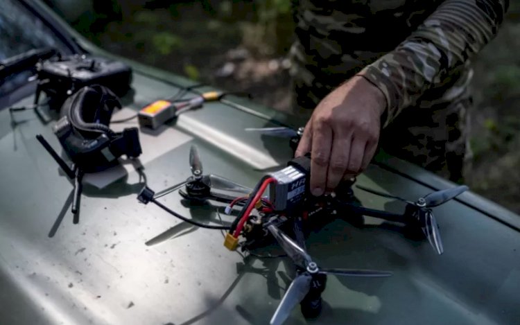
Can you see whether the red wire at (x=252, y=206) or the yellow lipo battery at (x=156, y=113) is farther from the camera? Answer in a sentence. When the red wire at (x=252, y=206) and the yellow lipo battery at (x=156, y=113) are compared by camera distance, the farther is the yellow lipo battery.
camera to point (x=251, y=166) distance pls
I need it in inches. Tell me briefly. The camera is separated from point (x=251, y=166) by 42.8 inches.
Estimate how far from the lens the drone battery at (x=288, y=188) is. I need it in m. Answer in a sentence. The camera sees the drone battery at (x=288, y=188) at a depth of 0.903 metres.
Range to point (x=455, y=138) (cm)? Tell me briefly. The depth of point (x=455, y=138) is 126.8 centimetres.
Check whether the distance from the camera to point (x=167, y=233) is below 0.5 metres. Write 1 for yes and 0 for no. 0
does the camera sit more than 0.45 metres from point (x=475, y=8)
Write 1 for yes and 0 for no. 1
